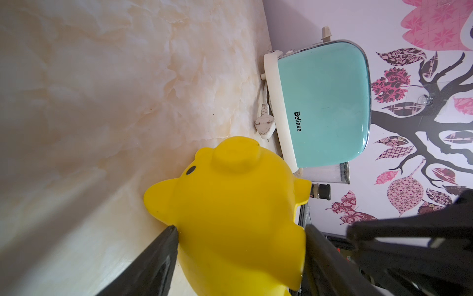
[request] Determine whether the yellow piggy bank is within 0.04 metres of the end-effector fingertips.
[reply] yes
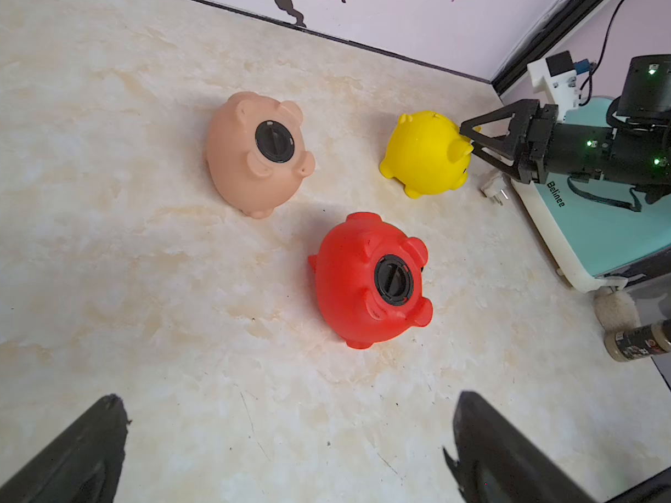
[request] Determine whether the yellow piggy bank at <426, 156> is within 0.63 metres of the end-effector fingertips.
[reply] yes
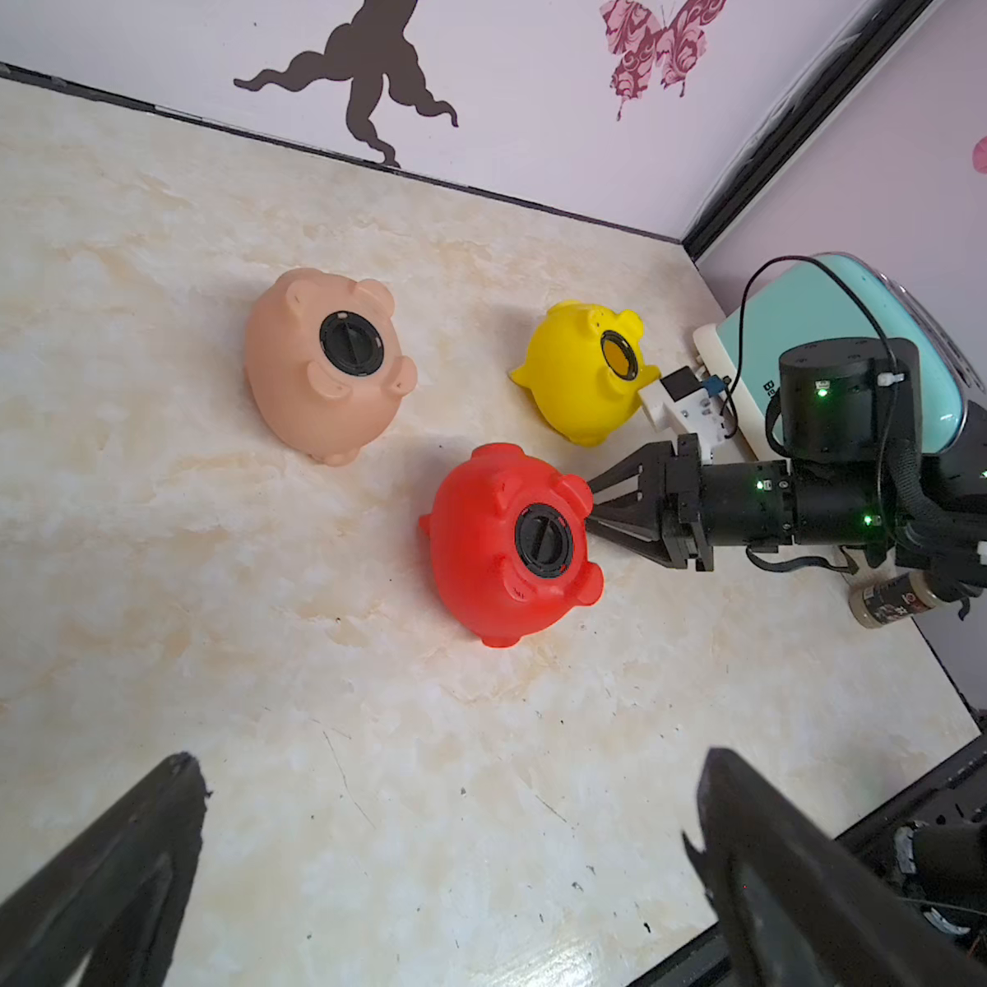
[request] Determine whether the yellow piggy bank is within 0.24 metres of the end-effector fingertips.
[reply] no
